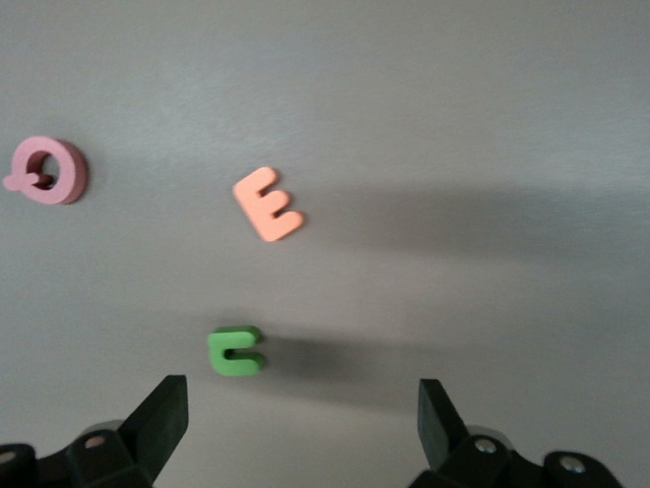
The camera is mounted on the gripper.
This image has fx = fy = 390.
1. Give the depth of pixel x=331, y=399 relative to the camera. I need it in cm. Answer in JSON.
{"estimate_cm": 20.4}
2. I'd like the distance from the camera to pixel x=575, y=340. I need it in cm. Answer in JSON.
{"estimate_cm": 18.8}
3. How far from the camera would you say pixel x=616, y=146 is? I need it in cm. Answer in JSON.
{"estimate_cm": 17.1}
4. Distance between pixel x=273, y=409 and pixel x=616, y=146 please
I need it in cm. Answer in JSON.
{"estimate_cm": 20.6}
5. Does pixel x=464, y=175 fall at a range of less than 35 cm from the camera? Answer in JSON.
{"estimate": true}
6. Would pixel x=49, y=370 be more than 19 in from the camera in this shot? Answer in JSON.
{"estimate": false}
